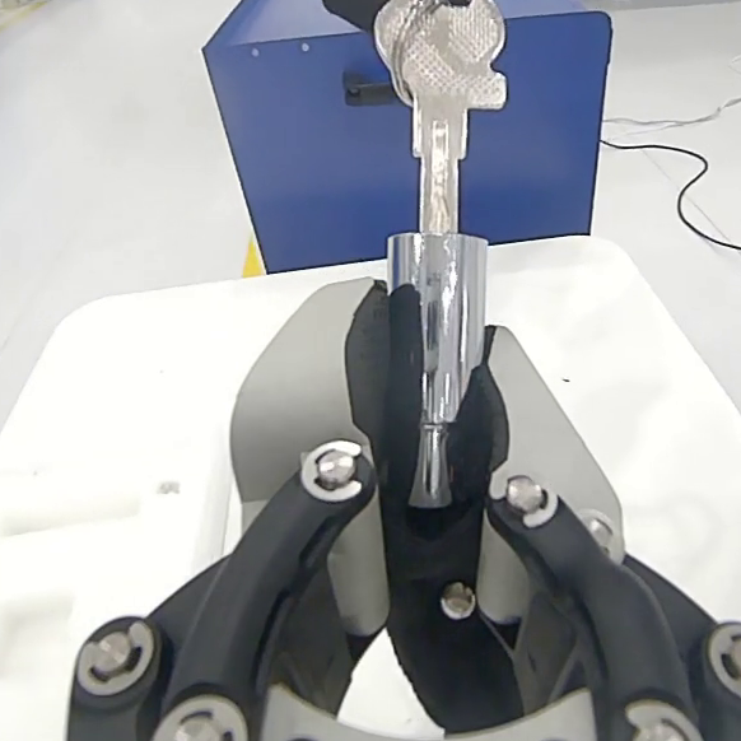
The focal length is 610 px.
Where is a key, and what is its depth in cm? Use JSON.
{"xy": [438, 29], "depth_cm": 12.1}
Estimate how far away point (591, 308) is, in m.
0.580
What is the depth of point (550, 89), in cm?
63.0
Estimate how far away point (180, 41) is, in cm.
368.1
